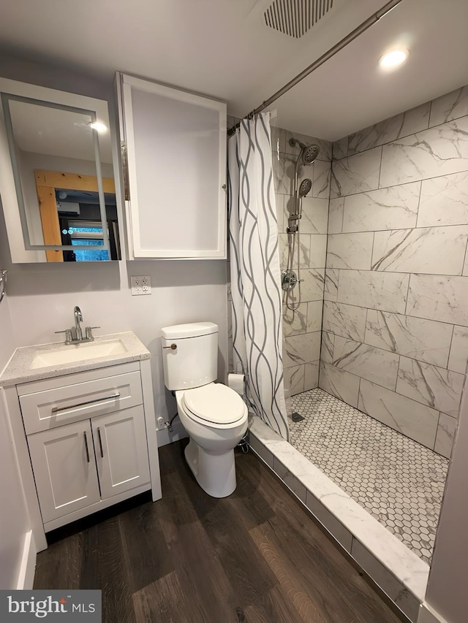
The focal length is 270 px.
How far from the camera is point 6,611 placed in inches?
35.1

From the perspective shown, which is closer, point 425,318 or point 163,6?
point 163,6

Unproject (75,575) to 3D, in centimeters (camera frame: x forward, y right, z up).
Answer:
(121, -70, -117)

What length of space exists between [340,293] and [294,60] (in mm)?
1651

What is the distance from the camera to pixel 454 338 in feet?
5.64

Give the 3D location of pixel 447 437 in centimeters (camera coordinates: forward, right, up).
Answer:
(181, 141, -84)

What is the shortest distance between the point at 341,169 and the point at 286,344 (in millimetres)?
1566

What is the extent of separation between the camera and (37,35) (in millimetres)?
1180

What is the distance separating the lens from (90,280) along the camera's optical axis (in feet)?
5.37

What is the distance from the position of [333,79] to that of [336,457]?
90.2 inches

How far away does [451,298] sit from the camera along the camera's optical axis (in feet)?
5.61

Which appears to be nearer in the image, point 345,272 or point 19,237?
point 19,237

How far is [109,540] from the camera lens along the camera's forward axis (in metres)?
1.37

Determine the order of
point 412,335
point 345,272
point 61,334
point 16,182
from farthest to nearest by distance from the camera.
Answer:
point 345,272
point 412,335
point 61,334
point 16,182

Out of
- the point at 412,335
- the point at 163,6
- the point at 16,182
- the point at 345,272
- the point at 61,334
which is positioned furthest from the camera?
the point at 345,272

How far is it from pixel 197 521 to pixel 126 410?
71cm

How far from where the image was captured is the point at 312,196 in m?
2.34

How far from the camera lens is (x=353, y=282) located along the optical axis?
2.30 m

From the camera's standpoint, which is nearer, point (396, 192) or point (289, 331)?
point (396, 192)

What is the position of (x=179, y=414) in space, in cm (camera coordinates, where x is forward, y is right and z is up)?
(163, -33, -62)

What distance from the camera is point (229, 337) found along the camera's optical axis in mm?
2213

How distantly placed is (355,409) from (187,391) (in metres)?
1.53

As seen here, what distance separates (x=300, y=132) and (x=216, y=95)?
84 centimetres
